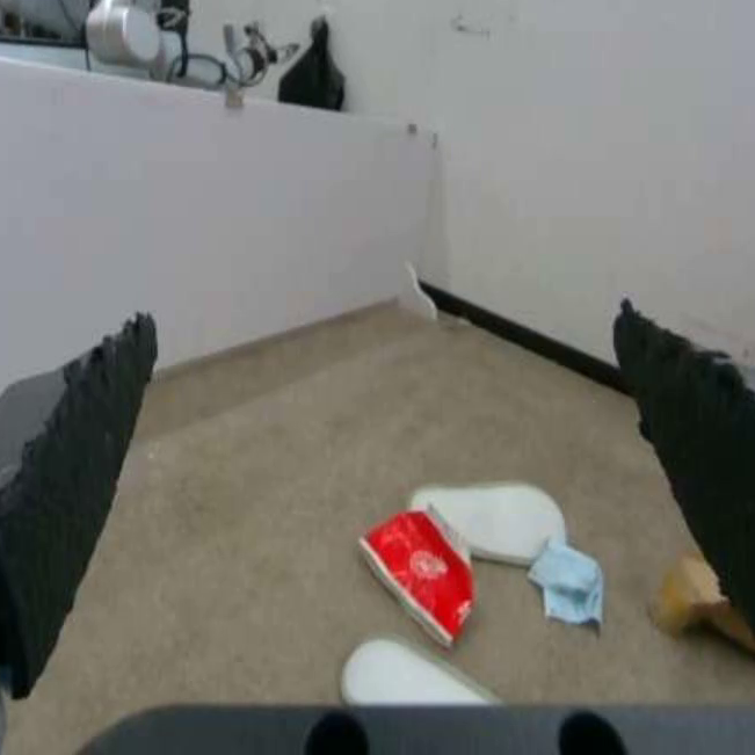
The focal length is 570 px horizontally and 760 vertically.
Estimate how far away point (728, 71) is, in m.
1.32
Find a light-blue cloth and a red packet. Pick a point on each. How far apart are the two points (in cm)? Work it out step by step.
Light-blue cloth: at (572, 579), depth ≈ 79.0 cm
Red packet: at (421, 559), depth ≈ 75.2 cm
Offset in the image plane ≈ 21.9 cm
Depth offset = 79.0 − 75.2 = 3.8 cm
Straight-line distance = √(offset in the image plane² + depth offset²) = √(21.9² + 3.8²) = 22.2 cm
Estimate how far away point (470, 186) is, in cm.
171.5
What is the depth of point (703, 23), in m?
1.34
